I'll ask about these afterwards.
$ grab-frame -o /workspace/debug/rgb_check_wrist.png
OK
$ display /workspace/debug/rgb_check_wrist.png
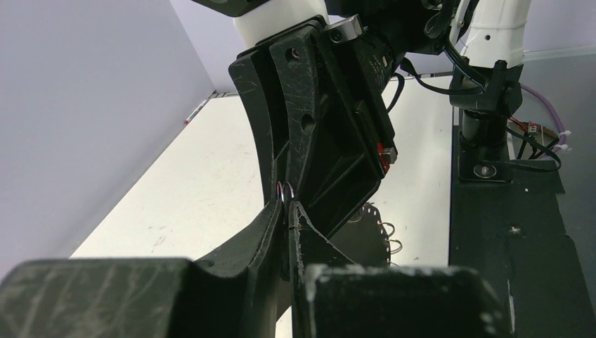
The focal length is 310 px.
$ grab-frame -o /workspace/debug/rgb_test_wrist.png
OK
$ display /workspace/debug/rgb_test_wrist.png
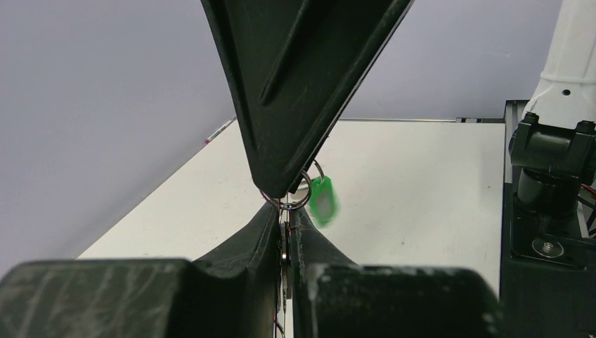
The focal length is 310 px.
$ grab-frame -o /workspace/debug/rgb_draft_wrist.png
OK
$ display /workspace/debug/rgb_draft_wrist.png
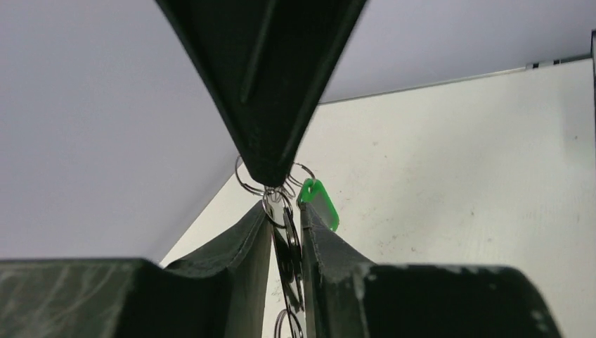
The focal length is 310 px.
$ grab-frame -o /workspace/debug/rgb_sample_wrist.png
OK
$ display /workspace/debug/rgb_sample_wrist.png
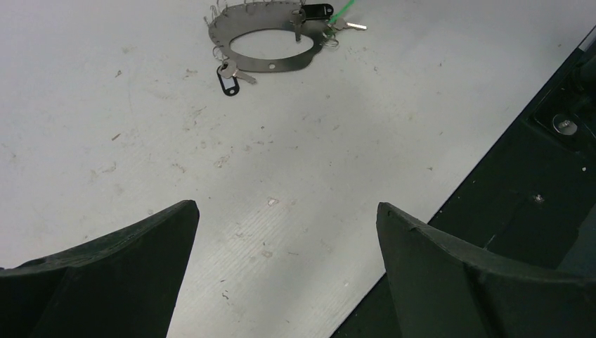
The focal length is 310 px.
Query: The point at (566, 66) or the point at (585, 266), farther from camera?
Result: The point at (566, 66).
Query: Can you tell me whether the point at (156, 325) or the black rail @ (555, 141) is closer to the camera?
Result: The point at (156, 325).
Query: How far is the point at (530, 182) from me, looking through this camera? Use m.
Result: 0.361 m.
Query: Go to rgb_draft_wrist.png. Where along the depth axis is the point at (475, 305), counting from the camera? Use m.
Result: 0.031 m.
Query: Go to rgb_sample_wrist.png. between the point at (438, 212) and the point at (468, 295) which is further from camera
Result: The point at (438, 212).
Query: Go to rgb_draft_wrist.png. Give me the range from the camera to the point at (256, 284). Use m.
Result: 0.104 m.
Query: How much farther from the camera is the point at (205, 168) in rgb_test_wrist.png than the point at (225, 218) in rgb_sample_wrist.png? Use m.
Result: 0.407 m.
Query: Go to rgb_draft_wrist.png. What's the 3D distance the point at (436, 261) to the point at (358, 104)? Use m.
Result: 0.481 m.
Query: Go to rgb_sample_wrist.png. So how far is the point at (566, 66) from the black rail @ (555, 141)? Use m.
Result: 0.119 m.
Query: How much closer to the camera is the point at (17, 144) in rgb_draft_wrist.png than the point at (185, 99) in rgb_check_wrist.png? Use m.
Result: 0.413 m.
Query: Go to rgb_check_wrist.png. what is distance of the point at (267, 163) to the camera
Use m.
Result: 0.168 m.
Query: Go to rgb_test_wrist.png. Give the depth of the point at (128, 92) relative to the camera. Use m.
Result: 0.693 m.
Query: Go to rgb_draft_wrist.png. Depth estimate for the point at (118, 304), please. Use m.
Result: 0.032 m.
